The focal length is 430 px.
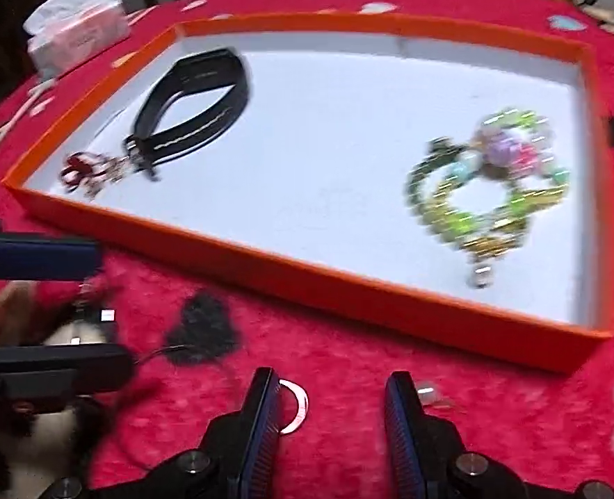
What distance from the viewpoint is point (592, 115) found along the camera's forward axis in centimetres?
16.1

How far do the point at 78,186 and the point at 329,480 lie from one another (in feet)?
0.708

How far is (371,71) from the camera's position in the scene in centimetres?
24.4

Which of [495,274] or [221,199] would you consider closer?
[495,274]

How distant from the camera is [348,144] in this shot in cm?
20.3

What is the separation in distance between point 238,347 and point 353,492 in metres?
0.064

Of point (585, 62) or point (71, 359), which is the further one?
point (585, 62)

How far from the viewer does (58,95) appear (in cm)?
37.4

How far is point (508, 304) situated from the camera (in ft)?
0.442

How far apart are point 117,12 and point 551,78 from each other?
0.451 metres

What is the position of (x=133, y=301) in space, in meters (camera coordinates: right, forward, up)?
(-0.073, 0.169, -0.021)

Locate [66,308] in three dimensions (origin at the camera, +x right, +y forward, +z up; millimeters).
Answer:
(-111, 174, -26)

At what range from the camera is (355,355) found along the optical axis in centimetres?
13.8

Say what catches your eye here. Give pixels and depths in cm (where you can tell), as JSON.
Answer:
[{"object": "small pearl earring", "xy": [433, 396], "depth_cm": 12.2}, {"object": "pink tissue pack", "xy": [77, 30], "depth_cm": 39.1}, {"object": "small silver ring", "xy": [294, 405]}]

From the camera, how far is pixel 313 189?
0.615 feet

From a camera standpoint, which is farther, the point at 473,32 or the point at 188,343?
the point at 473,32

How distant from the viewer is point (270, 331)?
15.0 centimetres

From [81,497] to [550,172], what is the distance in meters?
0.201
